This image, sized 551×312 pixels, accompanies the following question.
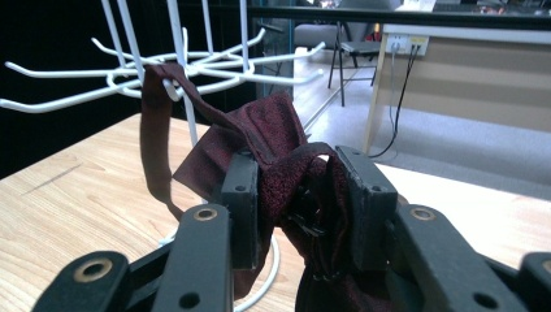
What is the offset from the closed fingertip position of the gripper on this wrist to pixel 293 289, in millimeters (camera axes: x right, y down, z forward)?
(9, 123, 162)

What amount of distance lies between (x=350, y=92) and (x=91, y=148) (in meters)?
2.344

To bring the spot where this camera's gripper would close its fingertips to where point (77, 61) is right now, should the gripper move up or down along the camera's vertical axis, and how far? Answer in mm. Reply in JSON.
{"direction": "up", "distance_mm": 332}

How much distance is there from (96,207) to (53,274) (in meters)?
0.102

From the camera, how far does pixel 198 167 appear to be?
0.109 meters

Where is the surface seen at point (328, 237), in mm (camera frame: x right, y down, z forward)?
(17, 25, 88)

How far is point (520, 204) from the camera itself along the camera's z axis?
36.4 cm

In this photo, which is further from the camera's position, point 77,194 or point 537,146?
point 537,146

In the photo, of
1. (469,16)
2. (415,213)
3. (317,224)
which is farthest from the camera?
(469,16)

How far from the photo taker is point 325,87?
105.46 inches

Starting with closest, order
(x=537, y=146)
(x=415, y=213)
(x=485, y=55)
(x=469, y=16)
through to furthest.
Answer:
(x=415, y=213) < (x=469, y=16) < (x=485, y=55) < (x=537, y=146)

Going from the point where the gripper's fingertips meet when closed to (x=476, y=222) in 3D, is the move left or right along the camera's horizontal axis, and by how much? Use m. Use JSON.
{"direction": "right", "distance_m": 0.235}

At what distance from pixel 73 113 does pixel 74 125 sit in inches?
1.69

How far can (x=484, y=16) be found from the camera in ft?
2.641

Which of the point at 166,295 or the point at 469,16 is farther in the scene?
the point at 469,16

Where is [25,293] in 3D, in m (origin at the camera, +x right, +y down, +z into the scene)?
(-0.245, 0.135, 0.277)

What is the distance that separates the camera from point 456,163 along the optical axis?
157.2cm

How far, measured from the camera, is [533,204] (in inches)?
14.35

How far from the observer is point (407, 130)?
1.900 m

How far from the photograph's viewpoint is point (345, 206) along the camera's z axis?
8.4cm

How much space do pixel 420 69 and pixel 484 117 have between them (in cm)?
36.6

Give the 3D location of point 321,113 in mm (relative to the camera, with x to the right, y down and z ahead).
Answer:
(364, -327, 2206)

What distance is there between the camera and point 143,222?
0.351 m

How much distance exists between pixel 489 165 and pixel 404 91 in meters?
0.677

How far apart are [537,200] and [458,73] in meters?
1.071

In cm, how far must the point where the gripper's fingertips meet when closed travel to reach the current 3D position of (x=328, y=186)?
2.3

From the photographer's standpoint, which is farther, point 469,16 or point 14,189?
point 469,16
